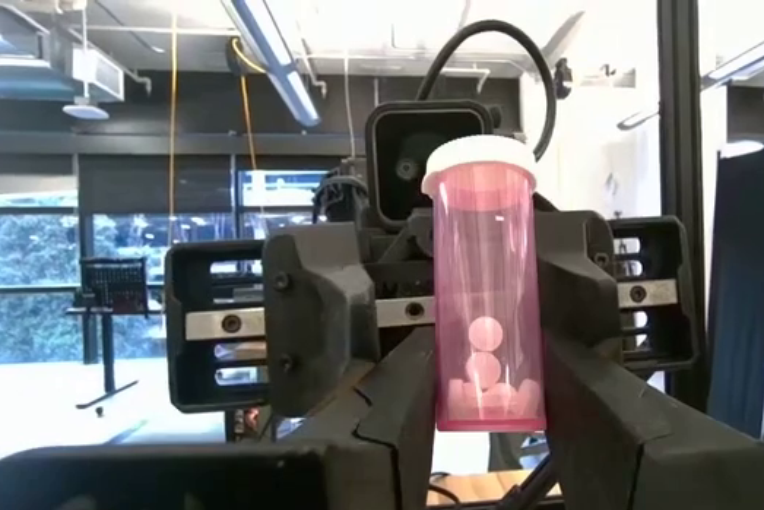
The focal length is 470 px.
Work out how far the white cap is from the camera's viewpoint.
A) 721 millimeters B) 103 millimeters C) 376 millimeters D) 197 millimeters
B
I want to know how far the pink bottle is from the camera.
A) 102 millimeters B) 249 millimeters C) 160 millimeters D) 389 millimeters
A
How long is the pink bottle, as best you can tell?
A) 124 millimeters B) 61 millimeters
B
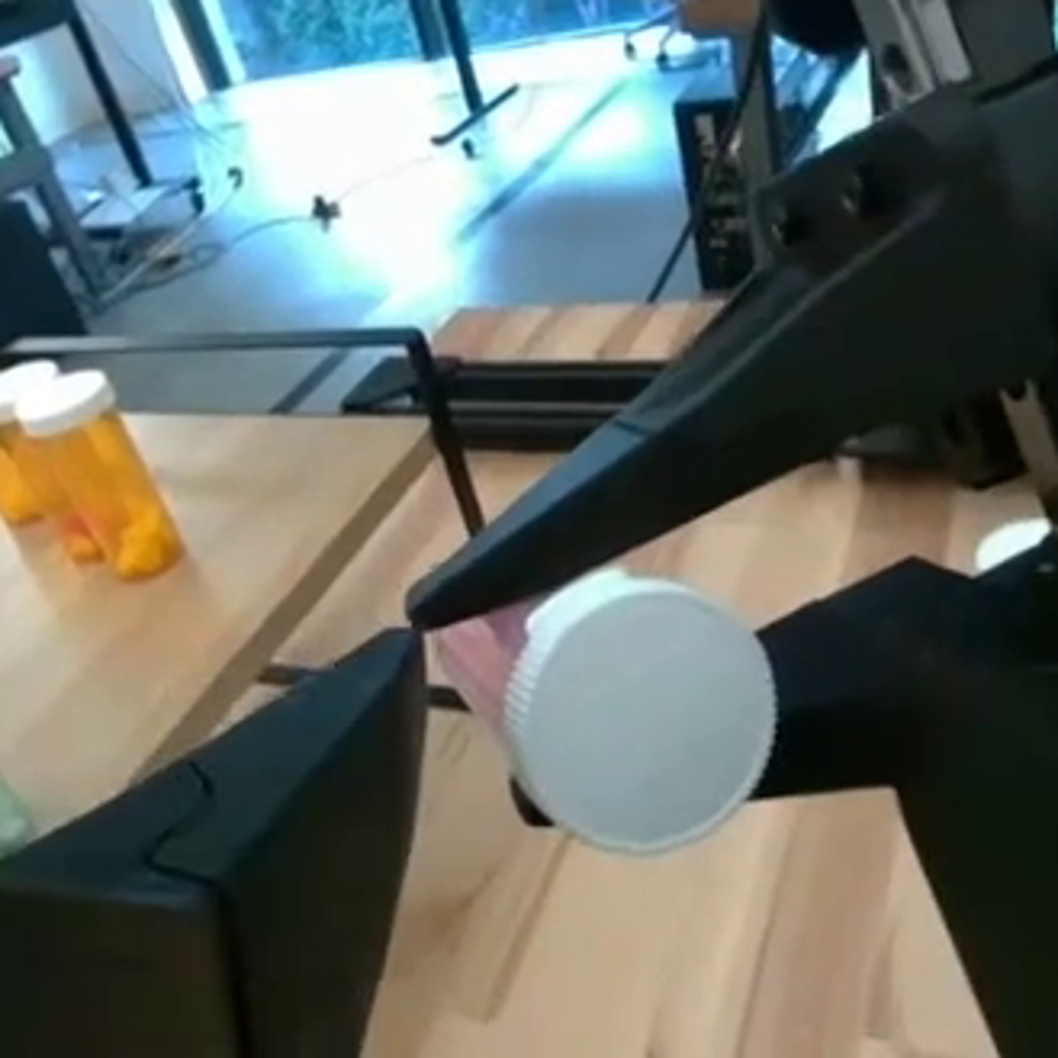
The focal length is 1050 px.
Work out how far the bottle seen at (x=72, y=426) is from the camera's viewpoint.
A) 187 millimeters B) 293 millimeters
B
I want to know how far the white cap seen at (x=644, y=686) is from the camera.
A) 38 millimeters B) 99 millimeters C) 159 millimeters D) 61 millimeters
B
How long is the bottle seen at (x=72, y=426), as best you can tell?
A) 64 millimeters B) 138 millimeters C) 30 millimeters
A
